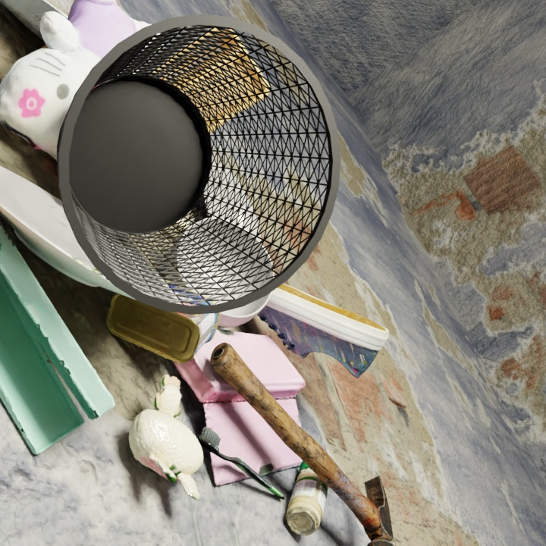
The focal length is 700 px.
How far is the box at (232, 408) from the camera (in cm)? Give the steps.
Edge pixels: (224, 329), (272, 472)
Physical size: about 17.5 cm
Size in the image = sqrt((272 - 224)^2 + (472 - 329)^2) = 151 px
Depth = focal length * physical size / size in the image = 700 * 17.5 / 151 = 81.1 cm
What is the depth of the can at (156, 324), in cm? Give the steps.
Edge pixels: (107, 314), (213, 335)
Physical size: about 10.8 cm
Size in the image = sqrt((213 - 107)^2 + (335 - 314)^2) = 108 px
Depth = focal length * physical size / size in the image = 700 * 10.8 / 108 = 70.0 cm
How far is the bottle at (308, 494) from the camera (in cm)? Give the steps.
Edge pixels: (312, 470), (295, 533)
Physical size: about 7.6 cm
Size in the image = sqrt((312 - 295)^2 + (533 - 470)^2) = 65 px
Depth = focal length * physical size / size in the image = 700 * 7.6 / 65 = 81.8 cm
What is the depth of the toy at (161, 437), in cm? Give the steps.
Edge pixels: (162, 383), (200, 497)
Physical size: about 10.8 cm
Size in the image = sqrt((200 - 162)^2 + (497 - 383)^2) = 120 px
Depth = focal length * physical size / size in the image = 700 * 10.8 / 120 = 63.0 cm
